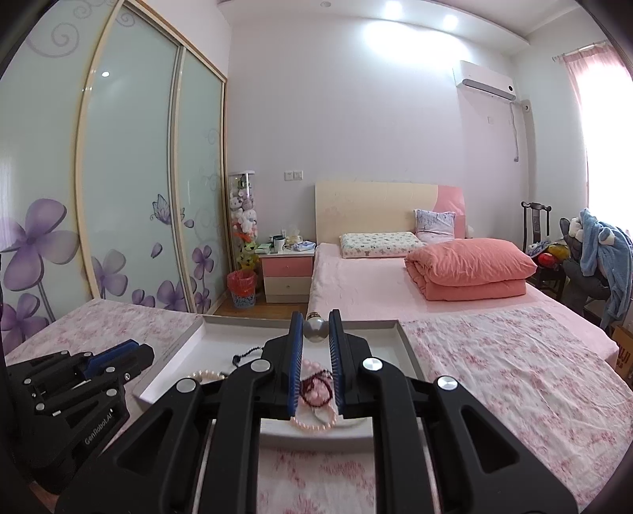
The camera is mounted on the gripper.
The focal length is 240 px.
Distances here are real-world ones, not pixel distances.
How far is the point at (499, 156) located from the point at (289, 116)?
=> approx. 2.30 m
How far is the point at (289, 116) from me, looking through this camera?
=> approx. 2.03 m
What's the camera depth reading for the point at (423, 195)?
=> approx. 2.09 m
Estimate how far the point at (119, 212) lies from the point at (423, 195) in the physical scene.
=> approx. 2.35 m
